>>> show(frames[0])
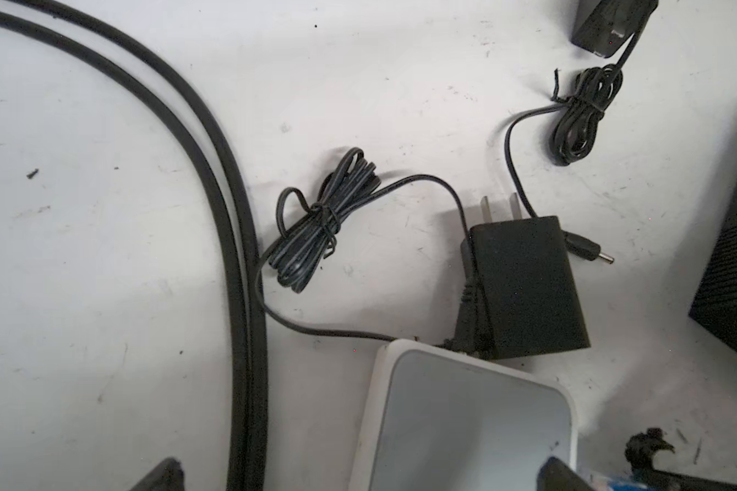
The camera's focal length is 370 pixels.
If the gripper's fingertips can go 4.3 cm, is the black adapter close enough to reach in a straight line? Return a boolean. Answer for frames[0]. false
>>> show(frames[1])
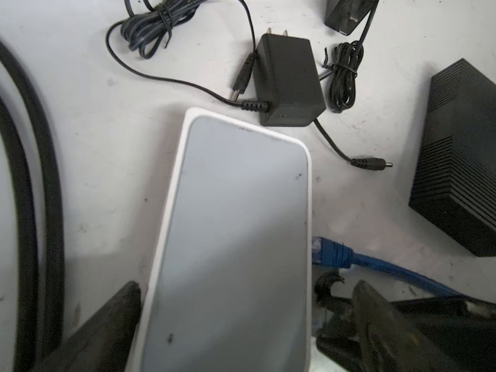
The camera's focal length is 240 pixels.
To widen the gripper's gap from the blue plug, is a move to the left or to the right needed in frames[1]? left
